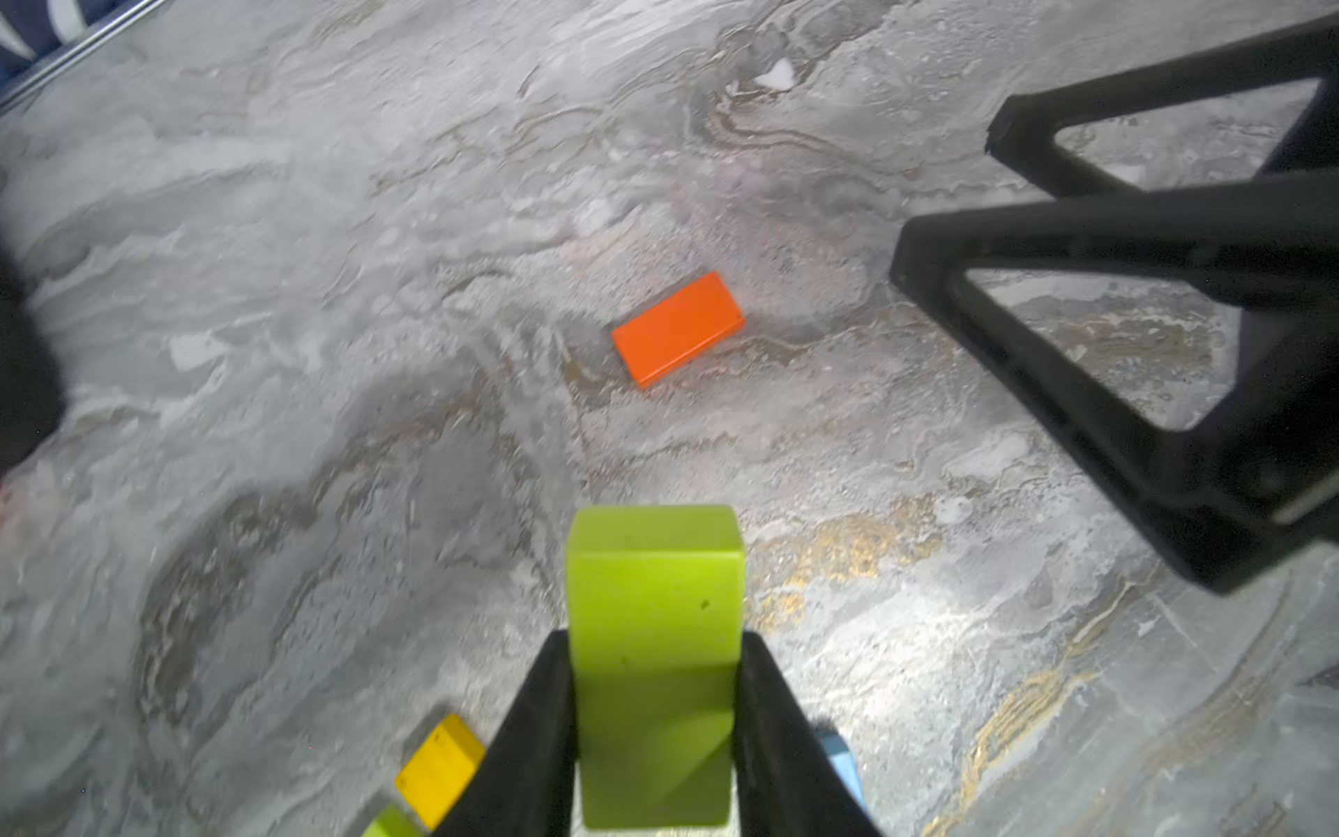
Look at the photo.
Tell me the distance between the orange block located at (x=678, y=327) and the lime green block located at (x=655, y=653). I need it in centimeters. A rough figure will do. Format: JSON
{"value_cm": 16}

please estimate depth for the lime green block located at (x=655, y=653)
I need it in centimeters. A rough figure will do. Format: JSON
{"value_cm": 8}

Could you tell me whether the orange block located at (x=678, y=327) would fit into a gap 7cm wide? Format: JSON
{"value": true}

